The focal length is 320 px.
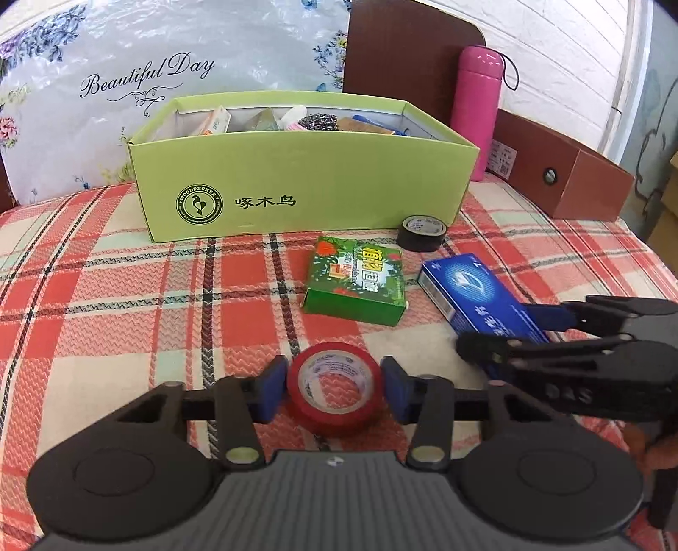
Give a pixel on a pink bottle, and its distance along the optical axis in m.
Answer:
(481, 110), 0.342 m

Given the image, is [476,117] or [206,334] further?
[476,117]

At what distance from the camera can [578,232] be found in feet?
1.171

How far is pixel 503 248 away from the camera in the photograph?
0.950ft

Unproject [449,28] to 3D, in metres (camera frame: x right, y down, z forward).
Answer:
(0.159, -0.354, 0.302)

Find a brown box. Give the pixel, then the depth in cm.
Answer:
(571, 178), 31.5 cm

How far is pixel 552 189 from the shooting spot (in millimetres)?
346

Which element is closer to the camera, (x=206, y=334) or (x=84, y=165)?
(x=206, y=334)

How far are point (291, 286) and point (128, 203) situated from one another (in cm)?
21.4

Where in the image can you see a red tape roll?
(334,417)

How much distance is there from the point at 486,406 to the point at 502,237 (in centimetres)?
27.2

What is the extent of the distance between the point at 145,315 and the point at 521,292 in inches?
11.66

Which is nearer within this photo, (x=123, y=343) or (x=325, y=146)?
(x=123, y=343)

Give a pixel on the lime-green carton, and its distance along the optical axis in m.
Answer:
(296,186), 0.228 m

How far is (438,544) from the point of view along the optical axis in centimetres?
3.6

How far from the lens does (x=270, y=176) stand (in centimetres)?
21.7

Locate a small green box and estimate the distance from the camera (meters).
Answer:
(356, 279), 0.200 meters

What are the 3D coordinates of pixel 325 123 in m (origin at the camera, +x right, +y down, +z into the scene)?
(-0.008, -0.144, 0.252)

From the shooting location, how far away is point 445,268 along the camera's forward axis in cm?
22.5

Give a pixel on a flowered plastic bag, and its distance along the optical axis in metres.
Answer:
(148,76), 0.256 metres

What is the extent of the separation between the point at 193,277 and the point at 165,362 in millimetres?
71

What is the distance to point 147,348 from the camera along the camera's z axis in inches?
6.32

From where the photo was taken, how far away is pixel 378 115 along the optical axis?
345mm
